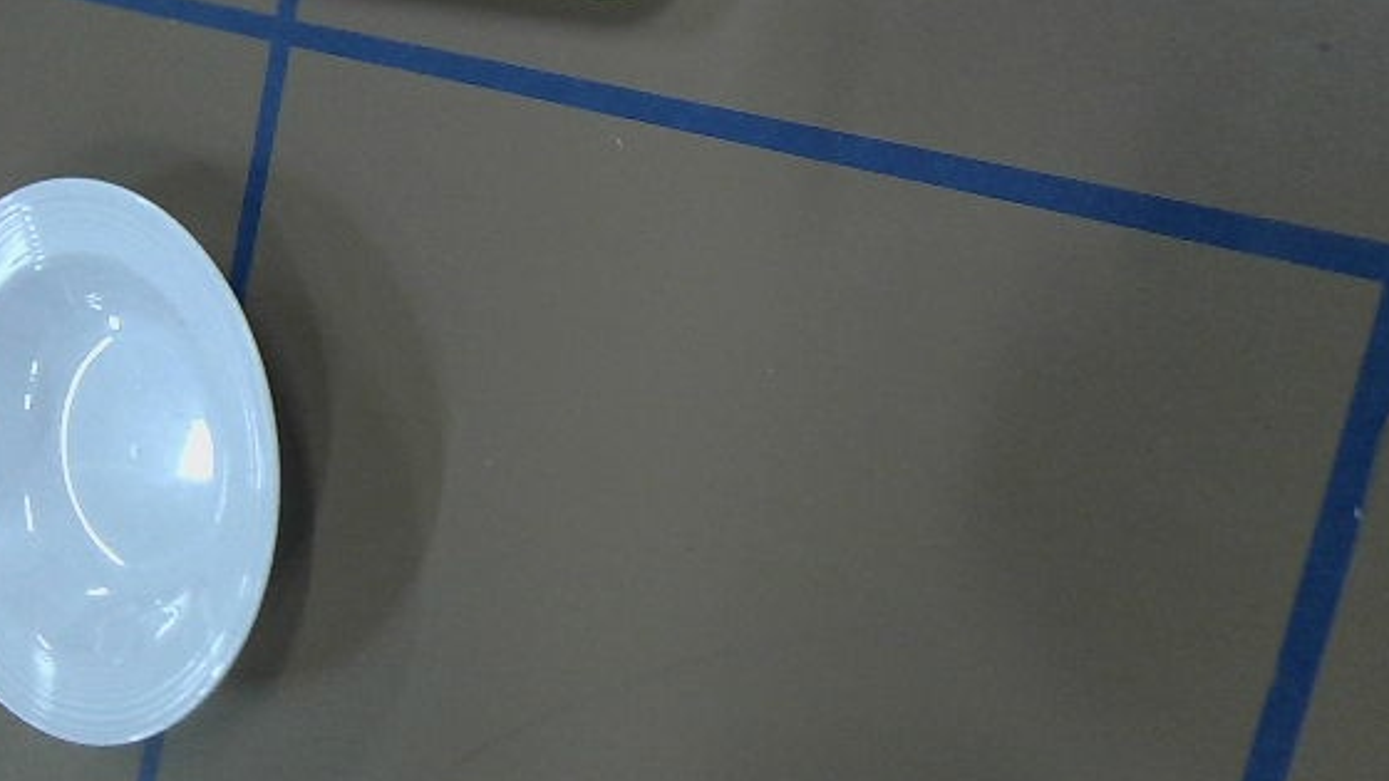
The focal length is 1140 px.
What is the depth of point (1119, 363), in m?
0.320
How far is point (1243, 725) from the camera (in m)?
0.308
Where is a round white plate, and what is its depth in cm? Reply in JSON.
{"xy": [93, 457], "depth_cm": 48.2}
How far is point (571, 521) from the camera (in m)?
0.396
